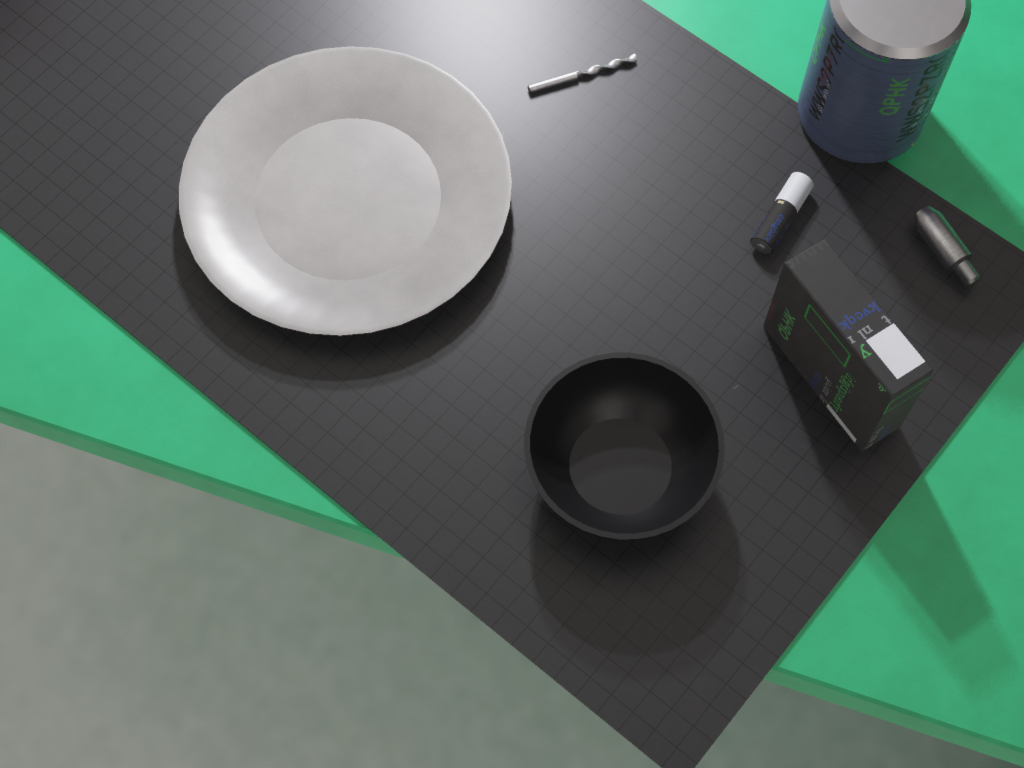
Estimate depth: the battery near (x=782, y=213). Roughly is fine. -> ~87 centimetres.
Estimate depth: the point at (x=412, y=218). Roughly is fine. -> ~88 centimetres.
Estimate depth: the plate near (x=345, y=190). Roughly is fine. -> ~89 centimetres.
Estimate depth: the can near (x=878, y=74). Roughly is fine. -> ~81 centimetres.
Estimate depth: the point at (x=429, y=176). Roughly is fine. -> ~89 centimetres.
